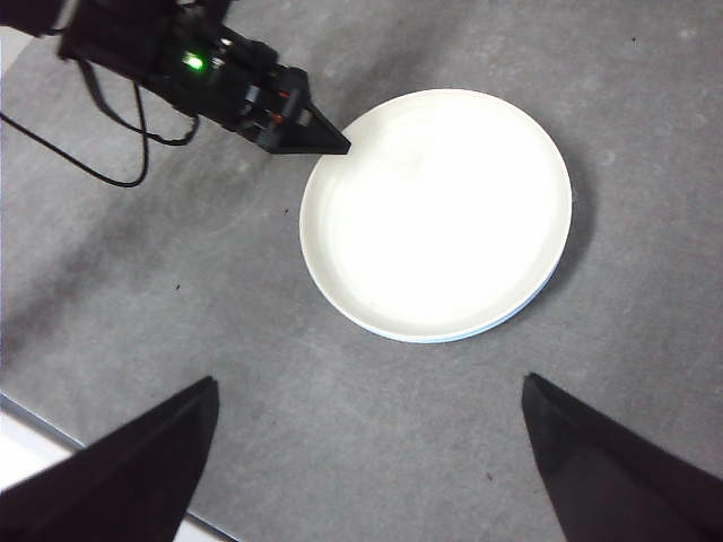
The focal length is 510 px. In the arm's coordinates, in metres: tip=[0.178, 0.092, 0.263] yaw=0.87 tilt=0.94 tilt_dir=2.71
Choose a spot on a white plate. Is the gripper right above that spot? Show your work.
White plate: at (435, 226)
Where the gripper would land: (498, 498)
Error right in the image ≈ -0.024 m
Error up in the image ≈ 0.201 m
Image right, in the arm's axes = (cos(yaw), sin(yaw)) = (cos(0.87), sin(0.87)) = (0.645, 0.764)
Image up, in the arm's axes = (-sin(yaw), cos(yaw)) = (-0.764, 0.645)
Move = error right × image right + error up × image up = -0.024 × (0.645, 0.764) + 0.201 × (-0.764, 0.645) = (-0.169, 0.111) m
Goal = tip + move = (0.178, 0.092) + (-0.169, 0.111) = (0.009, 0.203) m
Distance to move = √((-0.169)² + 0.111²) = 0.202 m
Lined up (within 0.02 m)? 0.202 ≥ 0.02, so no
